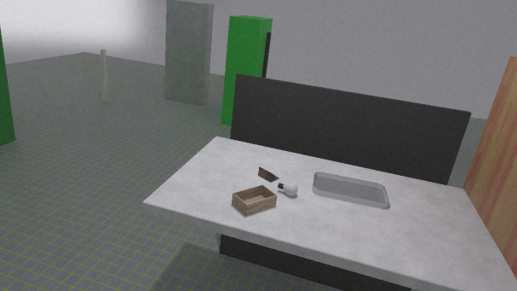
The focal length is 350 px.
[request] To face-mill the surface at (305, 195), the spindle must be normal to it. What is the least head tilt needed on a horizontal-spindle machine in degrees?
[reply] 90 degrees
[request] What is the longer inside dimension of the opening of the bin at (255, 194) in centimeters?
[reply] 9.5 cm
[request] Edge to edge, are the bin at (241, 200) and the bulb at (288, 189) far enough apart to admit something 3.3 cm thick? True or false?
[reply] true
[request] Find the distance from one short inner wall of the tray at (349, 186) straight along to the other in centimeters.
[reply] 20.4 cm
